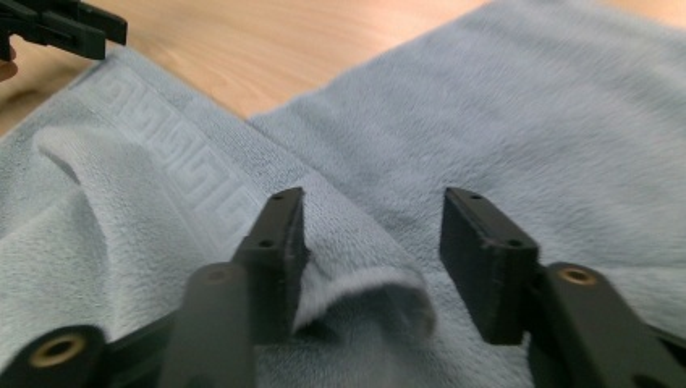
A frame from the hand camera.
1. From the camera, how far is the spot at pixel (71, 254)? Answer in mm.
200 mm
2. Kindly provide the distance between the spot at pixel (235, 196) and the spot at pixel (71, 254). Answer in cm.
10.4 cm
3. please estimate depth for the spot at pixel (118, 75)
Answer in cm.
30.0 cm
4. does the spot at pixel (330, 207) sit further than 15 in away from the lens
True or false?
false
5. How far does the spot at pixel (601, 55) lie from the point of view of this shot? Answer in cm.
22.1 cm
